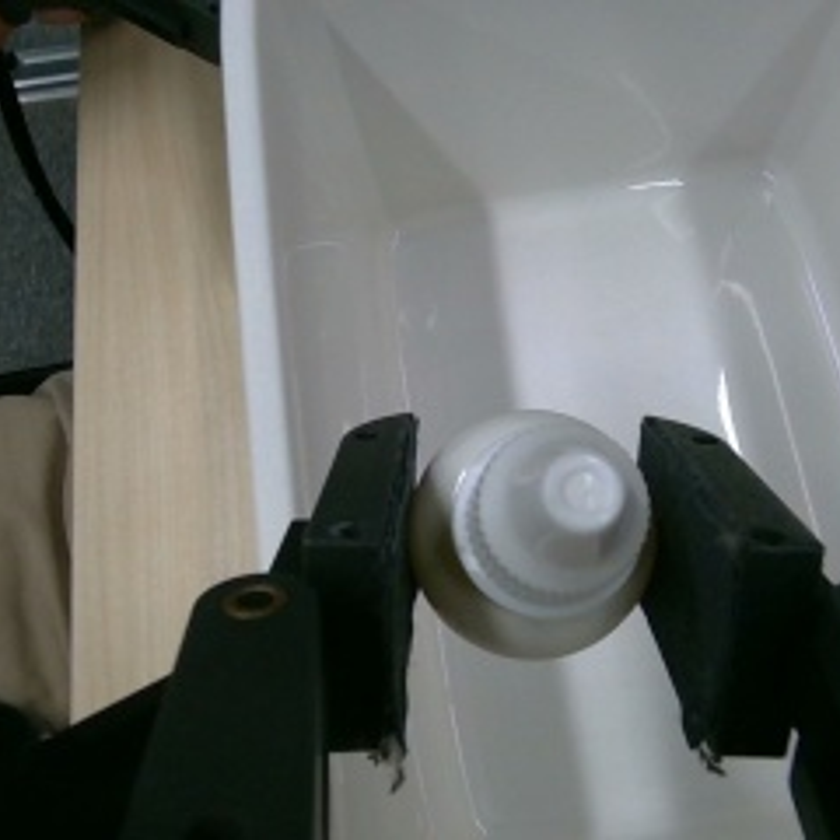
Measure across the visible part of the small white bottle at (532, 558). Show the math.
Actual span ≈ 2.9 cm
Opposite edges: (532, 411), (532, 659)
Apparent span = 659 - 411 = 248 px
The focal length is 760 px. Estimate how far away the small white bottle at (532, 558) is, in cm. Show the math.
Distance from the camera = focal length × actual span / apparent span = 760 × 2.9 / 248 = 8.9 cm
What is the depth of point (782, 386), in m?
0.258
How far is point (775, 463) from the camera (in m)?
0.252
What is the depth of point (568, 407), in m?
0.263
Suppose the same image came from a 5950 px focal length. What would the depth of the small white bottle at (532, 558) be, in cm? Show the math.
Distance from the camera = focal length × actual span / apparent span = 5950 × 2.9 / 248 = 69.6 cm
